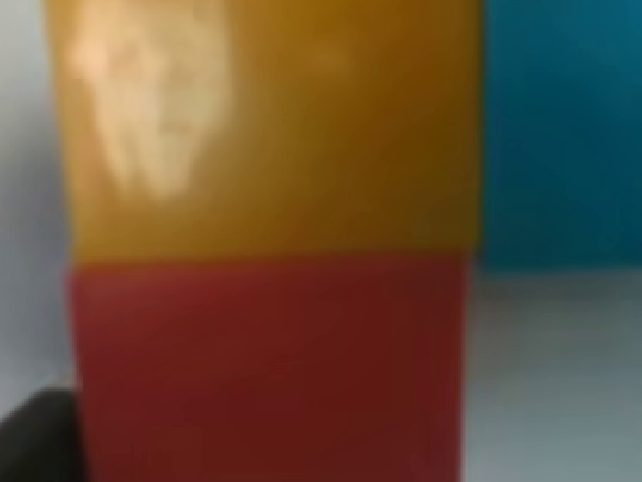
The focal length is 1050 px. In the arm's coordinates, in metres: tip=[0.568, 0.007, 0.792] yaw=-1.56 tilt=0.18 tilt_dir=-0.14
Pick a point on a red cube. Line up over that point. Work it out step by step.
Red cube: at (267, 414)
Spot straight below the gripper: (438, 424)
Gap right in the picture ≈ -0.019 m
Gap up in the picture ≈ 0.006 m
Picture right, in the arm's axes = (cos(yaw), sin(yaw)) = (cos(-1.56), sin(-1.56)) = (0.011, -1.000)
Picture up, in the arm's axes = (-sin(yaw), cos(yaw)) = (1.000, 0.011)
Move = gap right · picture right + gap up · picture up = -0.019 · (0.011, -1.000) + 0.006 · (1.000, 0.011) = (0.006, 0.019) m
New position = tip + move = (0.568, 0.007) + (0.006, 0.019) = (0.574, 0.026) m
Length of the move = √(0.006² + 0.019²) = 0.01992 m
Lined up before moving (within 0.02 m)? 0.01992 < 0.02, so yes
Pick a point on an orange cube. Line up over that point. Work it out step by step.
Orange cube: at (267, 40)
Spot straight below the gripper: (438, 424)
Gap right in the picture ≈ -0.019 m
Gap up in the picture ≈ 0.045 m
Picture right, in the arm's axes = (cos(yaw), sin(yaw)) = (cos(-1.56), sin(-1.56)) = (0.011, -1.000)
Picture up, in the arm's axes = (-sin(yaw), cos(yaw)) = (1.000, 0.011)
Move = gap right · picture right + gap up · picture up = -0.019 · (0.011, -1.000) + 0.045 · (1.000, 0.011) = (0.045, 0.019) m
New position = tip + move = (0.568, 0.007) + (0.045, 0.019) = (0.613, 0.026) m
Length of the move = √(0.045² + 0.019²) = 0.049 m
Lined up before moving (within 0.02 m)? 0.049 ≥ 0.02, so no
